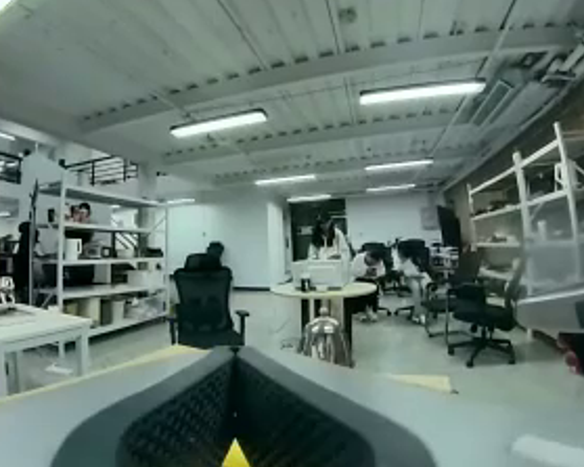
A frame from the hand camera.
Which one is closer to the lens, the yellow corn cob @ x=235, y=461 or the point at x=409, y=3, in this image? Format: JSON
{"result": "yellow corn cob @ x=235, y=461"}
